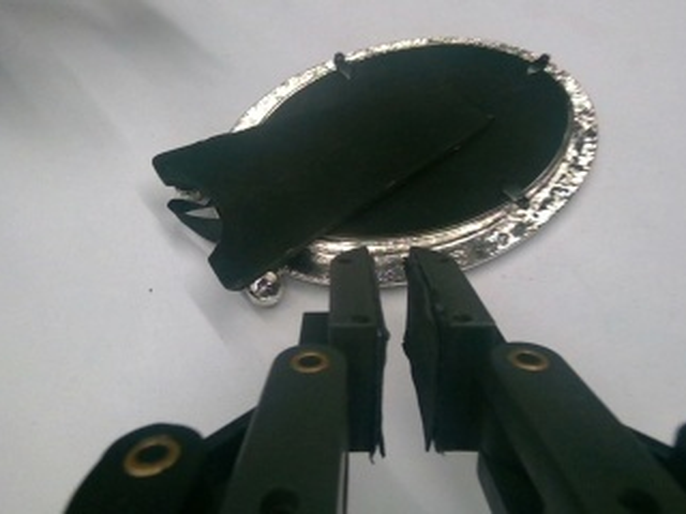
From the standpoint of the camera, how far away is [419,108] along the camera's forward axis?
198mm

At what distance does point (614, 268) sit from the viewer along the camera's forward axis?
6.58 inches

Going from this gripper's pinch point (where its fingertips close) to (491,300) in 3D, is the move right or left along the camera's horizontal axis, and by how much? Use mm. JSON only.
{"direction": "right", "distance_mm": 41}

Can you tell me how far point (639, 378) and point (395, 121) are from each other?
0.420 feet

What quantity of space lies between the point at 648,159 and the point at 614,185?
0.025 m

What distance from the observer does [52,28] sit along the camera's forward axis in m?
0.247

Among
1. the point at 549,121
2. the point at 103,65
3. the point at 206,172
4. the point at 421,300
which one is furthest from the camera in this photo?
the point at 103,65

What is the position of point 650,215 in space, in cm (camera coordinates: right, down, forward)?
(12.1, -1.7, 18.1)

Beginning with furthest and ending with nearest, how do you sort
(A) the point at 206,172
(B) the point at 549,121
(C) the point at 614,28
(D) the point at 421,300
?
(C) the point at 614,28 → (B) the point at 549,121 → (A) the point at 206,172 → (D) the point at 421,300

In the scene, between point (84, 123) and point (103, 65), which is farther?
point (103, 65)

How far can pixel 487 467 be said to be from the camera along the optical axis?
0.070 m

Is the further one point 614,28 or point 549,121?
point 614,28

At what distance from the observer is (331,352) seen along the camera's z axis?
0.069 meters

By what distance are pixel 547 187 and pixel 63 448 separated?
0.186 metres

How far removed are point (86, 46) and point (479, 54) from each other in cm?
19.9

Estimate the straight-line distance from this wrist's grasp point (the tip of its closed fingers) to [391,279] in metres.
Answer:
0.049

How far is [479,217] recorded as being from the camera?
6.62 inches

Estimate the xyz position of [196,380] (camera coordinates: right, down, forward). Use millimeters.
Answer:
(-45, 38, 142)

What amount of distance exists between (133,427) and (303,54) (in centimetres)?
18.8

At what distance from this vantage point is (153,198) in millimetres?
182

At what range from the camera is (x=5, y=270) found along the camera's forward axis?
0.163 meters

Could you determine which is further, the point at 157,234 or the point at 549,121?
the point at 549,121

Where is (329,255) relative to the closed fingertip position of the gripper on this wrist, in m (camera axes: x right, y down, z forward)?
(-0.015, -0.007, 0.047)

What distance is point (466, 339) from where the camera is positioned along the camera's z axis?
0.073 metres

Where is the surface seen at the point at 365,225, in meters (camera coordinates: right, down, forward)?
(0.008, -0.011, 0.164)

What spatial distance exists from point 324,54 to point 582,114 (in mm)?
127

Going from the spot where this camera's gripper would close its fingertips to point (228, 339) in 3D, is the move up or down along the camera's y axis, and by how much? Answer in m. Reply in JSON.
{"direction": "down", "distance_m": 0.020}
